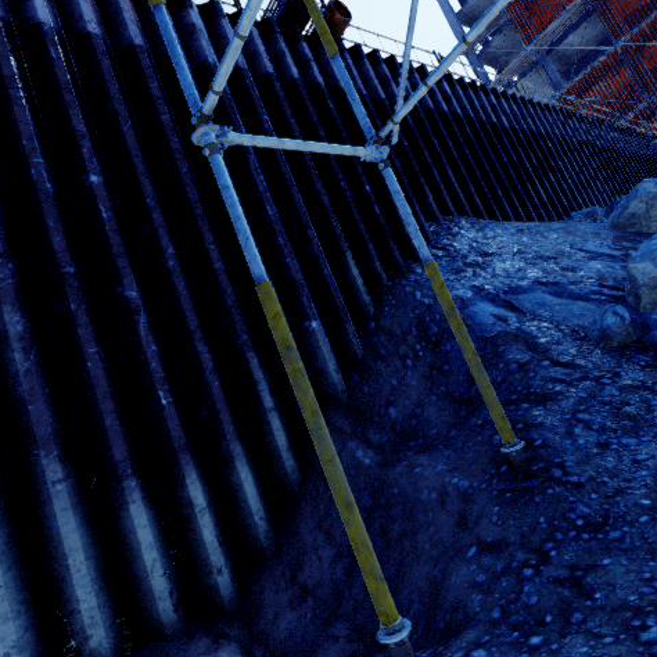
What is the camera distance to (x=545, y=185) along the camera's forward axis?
11.2m

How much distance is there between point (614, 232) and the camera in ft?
25.6

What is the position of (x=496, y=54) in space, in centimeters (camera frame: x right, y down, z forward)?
(1341, -2181, 3629)

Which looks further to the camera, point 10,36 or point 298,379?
point 10,36

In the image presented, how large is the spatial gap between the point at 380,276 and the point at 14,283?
4.38m

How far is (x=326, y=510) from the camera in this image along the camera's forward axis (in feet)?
13.7

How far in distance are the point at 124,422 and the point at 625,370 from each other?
4.36 m

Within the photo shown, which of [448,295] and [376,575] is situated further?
[448,295]

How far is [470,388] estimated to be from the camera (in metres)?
4.69

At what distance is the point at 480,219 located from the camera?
837cm

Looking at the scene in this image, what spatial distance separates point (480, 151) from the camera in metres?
9.84

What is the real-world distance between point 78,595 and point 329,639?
6.20ft

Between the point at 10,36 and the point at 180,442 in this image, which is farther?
the point at 10,36

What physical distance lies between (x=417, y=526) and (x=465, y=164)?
8.02m

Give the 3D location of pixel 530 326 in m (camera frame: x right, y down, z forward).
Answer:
(2.21, -0.02, 4.93)

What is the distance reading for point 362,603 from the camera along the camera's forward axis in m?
3.39

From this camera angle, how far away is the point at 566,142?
13433mm

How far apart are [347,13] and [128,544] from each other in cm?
908

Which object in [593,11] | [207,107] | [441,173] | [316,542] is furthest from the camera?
[593,11]

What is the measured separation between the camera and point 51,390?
12.1 ft

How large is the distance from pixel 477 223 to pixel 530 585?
262 inches

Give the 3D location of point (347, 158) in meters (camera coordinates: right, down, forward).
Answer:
(0.29, -2.71, 7.17)

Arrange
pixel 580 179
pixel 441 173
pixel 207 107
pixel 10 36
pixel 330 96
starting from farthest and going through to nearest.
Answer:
1. pixel 580 179
2. pixel 441 173
3. pixel 330 96
4. pixel 10 36
5. pixel 207 107
